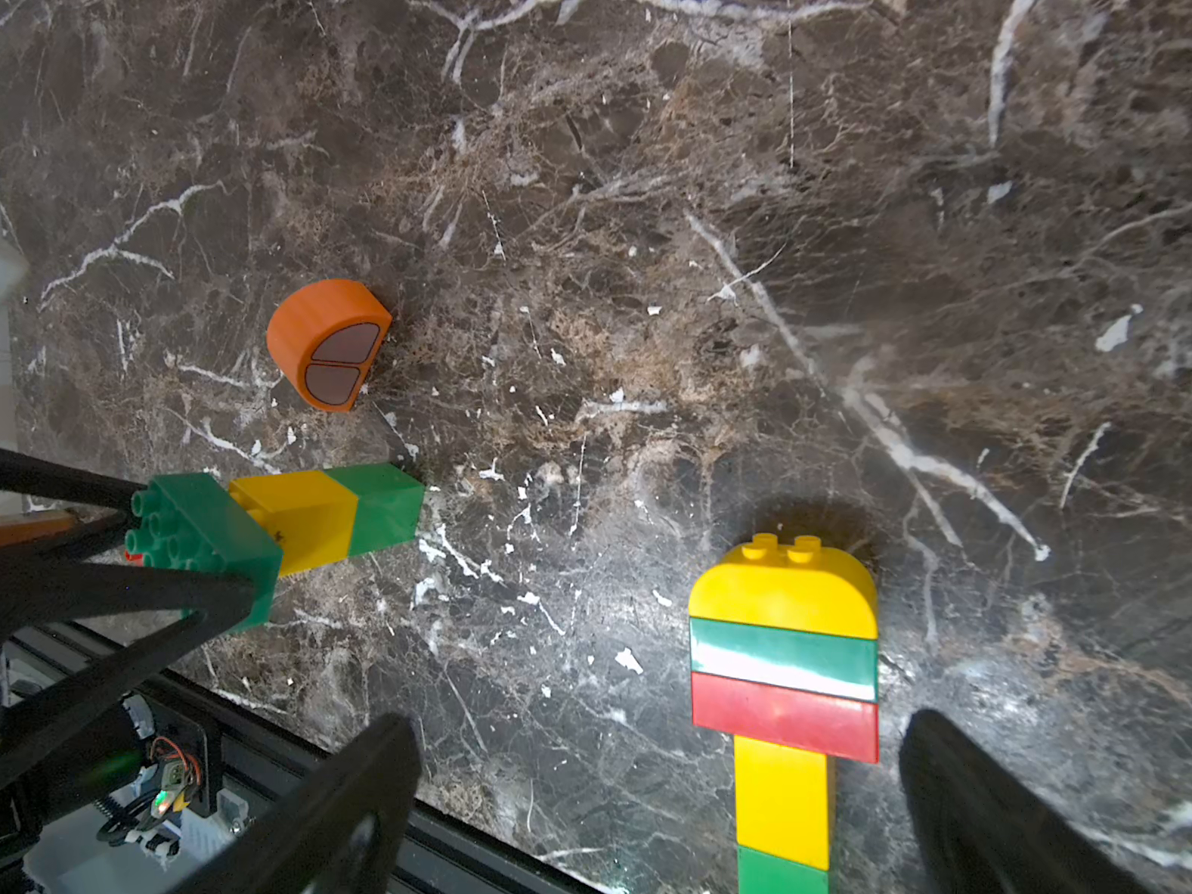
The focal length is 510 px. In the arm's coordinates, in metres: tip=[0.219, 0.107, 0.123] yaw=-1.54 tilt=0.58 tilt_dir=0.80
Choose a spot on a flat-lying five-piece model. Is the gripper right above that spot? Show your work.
Flat-lying five-piece model: at (784, 666)
Going straight down, the gripper lands at: (765, 596)
Offset right in the image ≈ 0.007 m
Offset up in the image ≈ -0.021 m
Image right, in the arm's axes = (cos(yaw), sin(yaw)) = (cos(-1.54), sin(-1.54)) = (0.031, -1.000)
Image up, in the arm's axes = (-sin(yaw), cos(yaw)) = (1.000, 0.031)
Move = offset right × image right + offset up × image up = 0.007 × (0.031, -1.000) + (-0.021) × (1.000, 0.031) = (-0.021, -0.008) m
Target = tip + move = (0.219, 0.107) + (-0.021, -0.008) = (0.198, 0.099) m
Length of the move = √((-0.021)² + (-0.008)²) = 0.022 m
Lined up (within 0.02 m)? 0.022 ≥ 0.02, so no
